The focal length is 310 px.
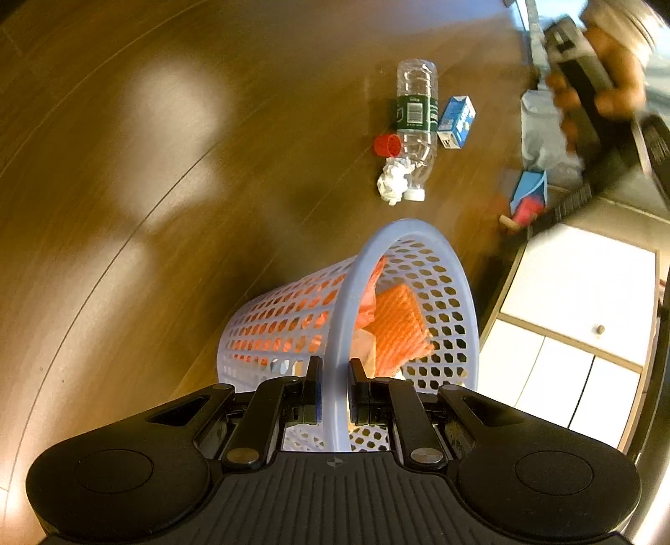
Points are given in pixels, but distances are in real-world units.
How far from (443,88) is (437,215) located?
268 millimetres

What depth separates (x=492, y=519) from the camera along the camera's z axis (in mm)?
37

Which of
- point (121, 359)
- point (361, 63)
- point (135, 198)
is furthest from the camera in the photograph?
point (361, 63)

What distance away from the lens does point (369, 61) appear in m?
0.348

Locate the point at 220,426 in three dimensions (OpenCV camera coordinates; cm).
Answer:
(-3.1, 3.6, 7.3)

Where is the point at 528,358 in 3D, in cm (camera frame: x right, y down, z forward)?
(46.4, 15.8, 63.1)

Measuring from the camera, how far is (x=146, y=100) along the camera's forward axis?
7.74 inches

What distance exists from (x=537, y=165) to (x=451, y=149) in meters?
0.723

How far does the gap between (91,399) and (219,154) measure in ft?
0.927

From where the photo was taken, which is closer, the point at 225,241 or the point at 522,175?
the point at 225,241

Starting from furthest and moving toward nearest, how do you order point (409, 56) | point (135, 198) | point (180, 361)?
point (409, 56), point (180, 361), point (135, 198)

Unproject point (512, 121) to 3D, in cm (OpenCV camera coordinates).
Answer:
(61.4, -59.2, 82.8)

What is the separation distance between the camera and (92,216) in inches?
7.87

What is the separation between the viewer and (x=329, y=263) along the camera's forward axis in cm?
41.8

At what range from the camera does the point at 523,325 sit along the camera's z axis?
26.72 inches

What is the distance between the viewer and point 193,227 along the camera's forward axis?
0.274 m

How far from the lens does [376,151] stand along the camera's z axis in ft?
1.344

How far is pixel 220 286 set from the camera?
315mm

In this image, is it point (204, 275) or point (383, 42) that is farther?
point (383, 42)

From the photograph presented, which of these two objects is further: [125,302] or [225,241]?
[225,241]

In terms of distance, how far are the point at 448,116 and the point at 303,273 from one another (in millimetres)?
418

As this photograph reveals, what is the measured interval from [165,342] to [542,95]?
1.430 metres

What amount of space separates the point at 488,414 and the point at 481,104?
823 mm
